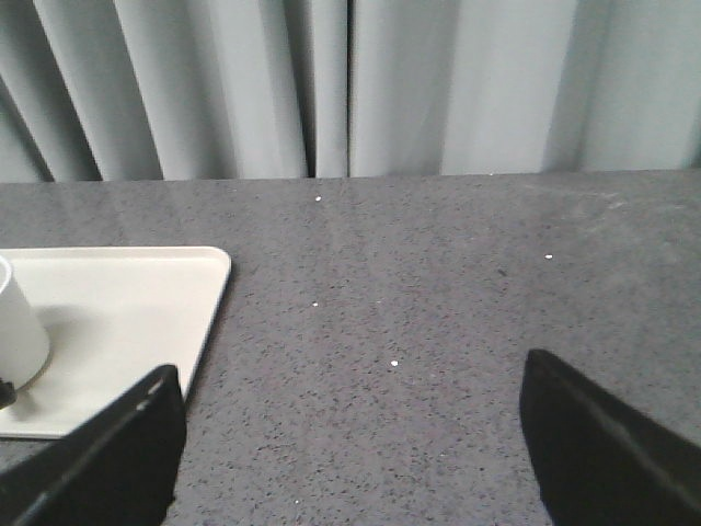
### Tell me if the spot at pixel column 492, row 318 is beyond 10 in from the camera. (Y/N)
Y

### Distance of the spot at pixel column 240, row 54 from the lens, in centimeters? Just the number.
60.3

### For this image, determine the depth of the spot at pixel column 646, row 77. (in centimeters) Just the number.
60.8

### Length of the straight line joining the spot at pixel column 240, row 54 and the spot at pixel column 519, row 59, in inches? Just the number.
12.1

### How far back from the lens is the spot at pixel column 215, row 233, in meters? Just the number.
0.595

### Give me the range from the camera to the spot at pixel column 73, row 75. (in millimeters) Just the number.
624

